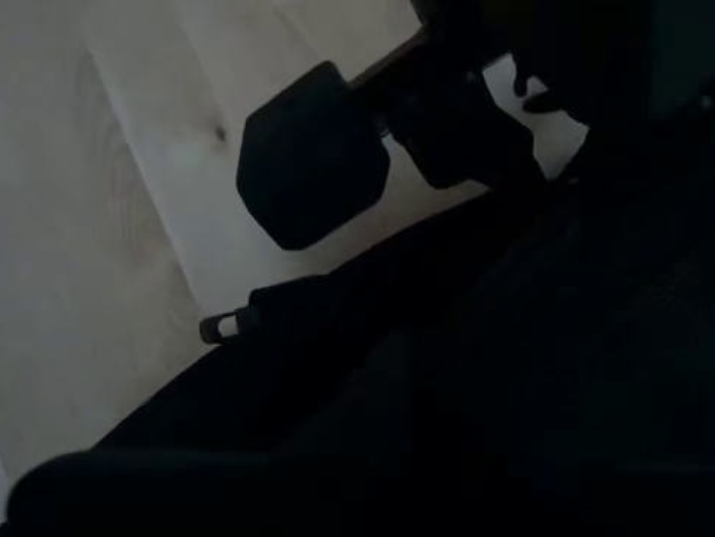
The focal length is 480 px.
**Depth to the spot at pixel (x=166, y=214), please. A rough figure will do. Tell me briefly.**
It's 0.21 m away.

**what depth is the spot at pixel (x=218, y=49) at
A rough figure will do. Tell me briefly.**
It's roughly 0.22 m from the lens.

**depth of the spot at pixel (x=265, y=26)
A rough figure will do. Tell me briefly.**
Looks like 0.23 m.

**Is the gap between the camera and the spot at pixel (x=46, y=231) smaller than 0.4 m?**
Yes.

